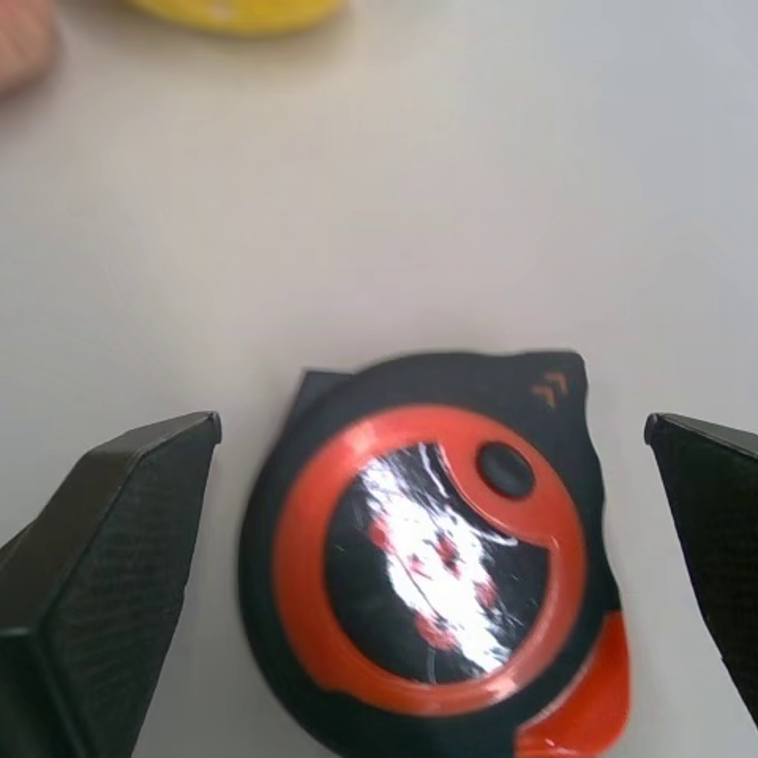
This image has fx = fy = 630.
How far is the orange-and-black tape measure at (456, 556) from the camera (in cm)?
9.5
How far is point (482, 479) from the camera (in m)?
0.10
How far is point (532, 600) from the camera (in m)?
0.09
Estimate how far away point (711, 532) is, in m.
0.08
